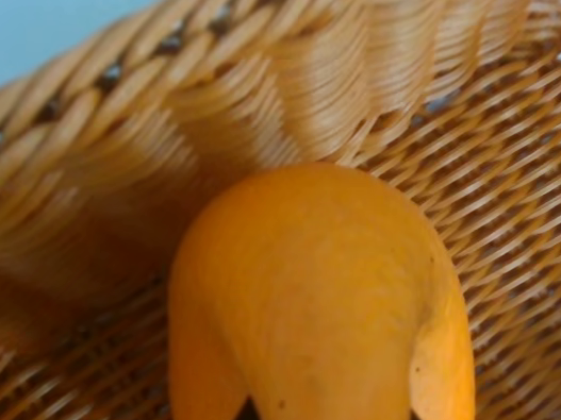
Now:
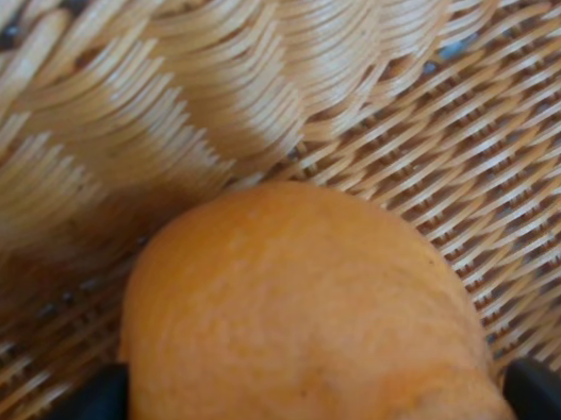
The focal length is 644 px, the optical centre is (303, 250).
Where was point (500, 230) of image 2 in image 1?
[486, 267]
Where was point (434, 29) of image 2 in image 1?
[420, 87]
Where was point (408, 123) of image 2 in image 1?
[398, 169]
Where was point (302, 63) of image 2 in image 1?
[300, 121]
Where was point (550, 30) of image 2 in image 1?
[528, 85]
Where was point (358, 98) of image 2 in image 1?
[351, 148]
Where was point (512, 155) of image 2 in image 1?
[495, 198]
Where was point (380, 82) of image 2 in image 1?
[371, 133]
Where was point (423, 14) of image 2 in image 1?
[408, 75]
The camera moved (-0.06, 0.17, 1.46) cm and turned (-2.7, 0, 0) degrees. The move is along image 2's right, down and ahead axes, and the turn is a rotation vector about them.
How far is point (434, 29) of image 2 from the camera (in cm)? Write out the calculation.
Match in image 1: (420, 87)
Lens distortion: small
Without the rotation = (420, 87) rotated by (2.7, 0, 0) degrees = (422, 54)
Disparity in y = 54 - 29 = 25 px
Pixels from centre = 54 - 250 = -196 px
Depth = (focal length * move down - pixels from centre * move ahead) / disparity = (644 * 0.17 - (-196) * 1.46) / 25 = (109.48 - (-286.16)) / 25 = 395.64 / 25 = 15.8 cm
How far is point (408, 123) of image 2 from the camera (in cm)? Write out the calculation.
Match in image 1: (398, 169)
Lens distortion: small
Without the rotation = (398, 169) rotated by (2.7, 0, 0) degrees = (399, 138)
Disparity in y = 138 - 123 = 15 px
Pixels from centre = 138 - 250 = -112 px
Depth = (focal length * move down - pixels from centre * move ahead) / disparity = (644 * 0.17 - (-112) * 1.46) / 15 = (109.48 - (-163.52)) / 15 = 273 / 15 = 18.2 cm
